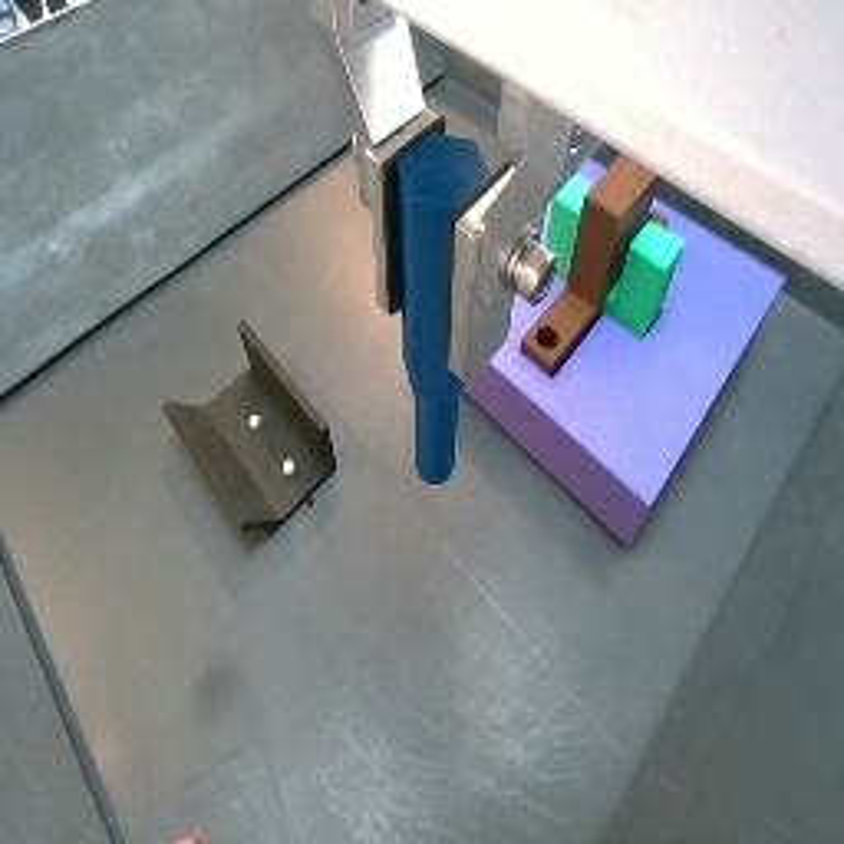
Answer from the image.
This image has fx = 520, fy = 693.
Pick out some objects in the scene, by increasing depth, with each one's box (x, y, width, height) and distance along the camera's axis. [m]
brown bracket: [521, 155, 135, 221]; 0.369 m
purple block: [465, 201, 320, 343]; 0.388 m
green block: [603, 221, 83, 115]; 0.404 m
green block: [547, 175, 46, 102]; 0.415 m
black angled bracket: [165, 323, 171, 208]; 0.445 m

